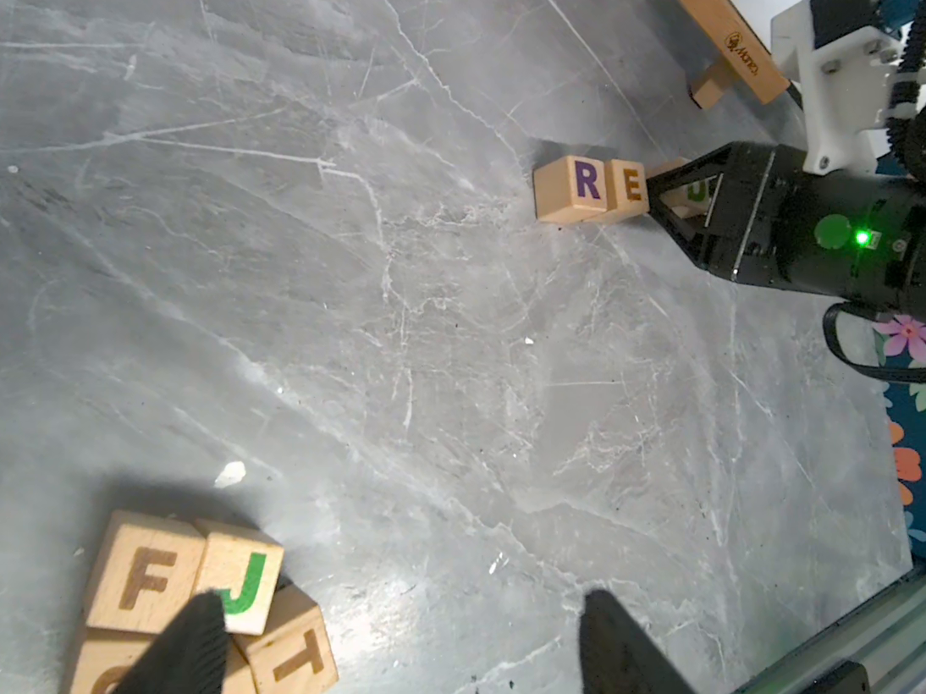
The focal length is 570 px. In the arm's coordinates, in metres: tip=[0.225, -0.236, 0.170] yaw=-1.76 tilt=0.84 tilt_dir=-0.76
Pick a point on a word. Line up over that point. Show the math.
Word: at (628, 188)
Going straight down, the gripper lands at: (205, 508)
Gap right in the image ≈ 0.227 m
Gap up in the image ≈ 0.163 m
Image right, in the arm's axes = (cos(yaw), sin(yaw)) = (cos(-1.76), sin(-1.76)) = (-0.188, -0.982)
Image up, in the arm's axes = (-sin(yaw), cos(yaw)) = (0.982, -0.188)
Move = gap right × image right + gap up × image up = 0.227 × (-0.188, -0.982) + 0.163 × (0.982, -0.188) = (0.117, -0.254) m
New position = tip + move = (0.225, -0.236) + (0.117, -0.254) = (0.342, -0.490) m
Length of the move = √(0.117² + (-0.254)²) = 0.280 m
Lined up before the move (within 0.02 m)? 0.280 ≥ 0.02, so no
